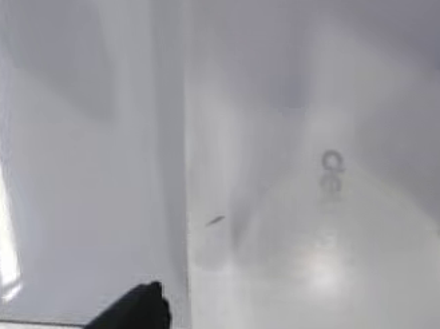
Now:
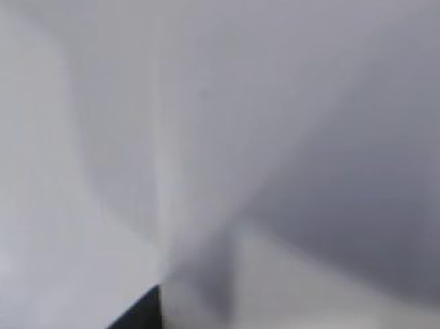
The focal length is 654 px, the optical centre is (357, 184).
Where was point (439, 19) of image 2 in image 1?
out of view
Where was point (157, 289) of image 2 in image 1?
on the gripper
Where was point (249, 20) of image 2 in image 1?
out of view
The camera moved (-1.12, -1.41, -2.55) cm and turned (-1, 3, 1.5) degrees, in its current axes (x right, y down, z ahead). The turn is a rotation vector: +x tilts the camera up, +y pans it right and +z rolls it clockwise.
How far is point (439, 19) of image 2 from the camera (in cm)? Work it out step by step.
Same point in image 1: out of view, so can't triangulate
Depth ≈ 9.4 cm
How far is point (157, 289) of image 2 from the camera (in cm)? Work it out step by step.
Same point in image 1: it moves with the camera, so can't triangulate
Depth ≈ 11.3 cm
